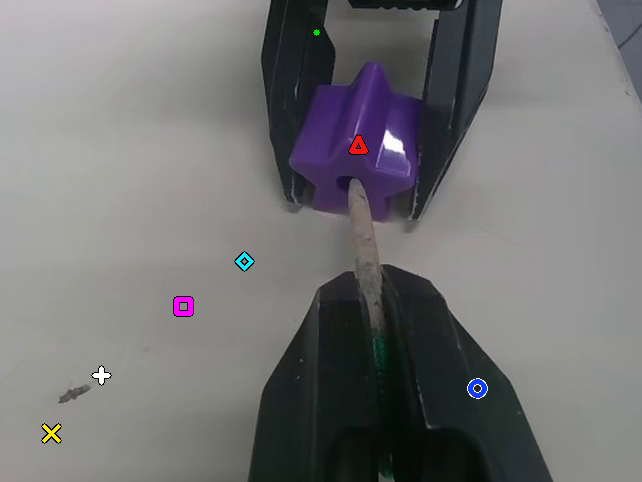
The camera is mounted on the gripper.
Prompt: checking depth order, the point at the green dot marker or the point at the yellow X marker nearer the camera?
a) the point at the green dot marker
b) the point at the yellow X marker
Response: b)

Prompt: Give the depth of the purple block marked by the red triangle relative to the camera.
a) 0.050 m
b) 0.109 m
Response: b)

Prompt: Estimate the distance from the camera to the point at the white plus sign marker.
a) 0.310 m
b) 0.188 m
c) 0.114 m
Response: c)

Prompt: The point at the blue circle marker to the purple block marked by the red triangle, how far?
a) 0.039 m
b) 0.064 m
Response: b)

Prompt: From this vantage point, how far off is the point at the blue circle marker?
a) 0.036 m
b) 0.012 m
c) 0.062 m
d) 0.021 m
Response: c)

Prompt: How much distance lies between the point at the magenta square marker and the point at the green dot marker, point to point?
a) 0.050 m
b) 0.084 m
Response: b)

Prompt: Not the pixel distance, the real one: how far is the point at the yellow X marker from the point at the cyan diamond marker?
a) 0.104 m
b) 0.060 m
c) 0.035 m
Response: b)

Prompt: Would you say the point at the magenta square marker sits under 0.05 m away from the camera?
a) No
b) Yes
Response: a)

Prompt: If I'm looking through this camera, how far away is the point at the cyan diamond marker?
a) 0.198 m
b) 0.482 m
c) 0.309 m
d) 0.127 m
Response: d)

